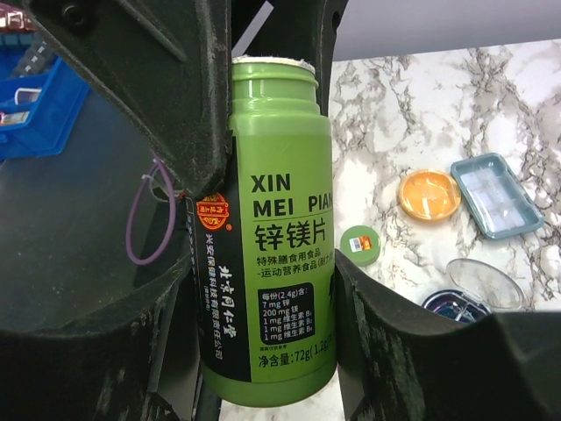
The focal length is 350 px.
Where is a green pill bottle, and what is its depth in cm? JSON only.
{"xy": [261, 232], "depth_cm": 9.6}
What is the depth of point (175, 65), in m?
0.089
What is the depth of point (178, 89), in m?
0.089
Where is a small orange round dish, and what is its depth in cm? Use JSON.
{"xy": [429, 193], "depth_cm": 44.6}
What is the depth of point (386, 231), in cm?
44.6
